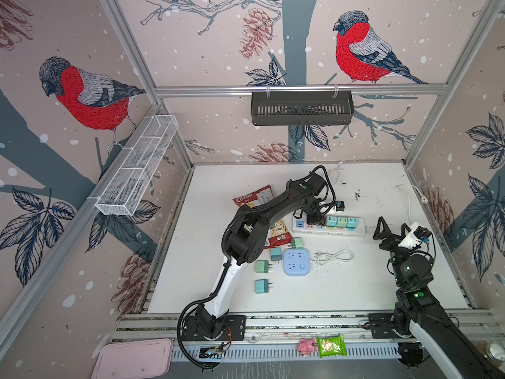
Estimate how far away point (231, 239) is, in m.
0.598
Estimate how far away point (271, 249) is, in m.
0.905
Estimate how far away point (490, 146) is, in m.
0.729
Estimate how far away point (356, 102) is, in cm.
102.2
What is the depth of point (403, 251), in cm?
70.2
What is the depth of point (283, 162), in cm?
126.8
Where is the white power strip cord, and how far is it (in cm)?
(424, 199), 110.5 cm
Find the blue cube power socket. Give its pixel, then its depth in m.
(296, 262), 0.864 m
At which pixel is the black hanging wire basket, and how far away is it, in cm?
(268, 108), 95.6 cm
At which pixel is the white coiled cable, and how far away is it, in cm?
(343, 254), 90.8 cm
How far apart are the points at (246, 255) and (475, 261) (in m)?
0.826
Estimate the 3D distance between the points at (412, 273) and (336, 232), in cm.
36.4
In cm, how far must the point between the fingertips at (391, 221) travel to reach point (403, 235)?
6.4
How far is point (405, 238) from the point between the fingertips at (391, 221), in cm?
10.7
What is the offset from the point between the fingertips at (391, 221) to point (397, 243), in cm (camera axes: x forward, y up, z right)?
-9.1, -5.3, -2.5
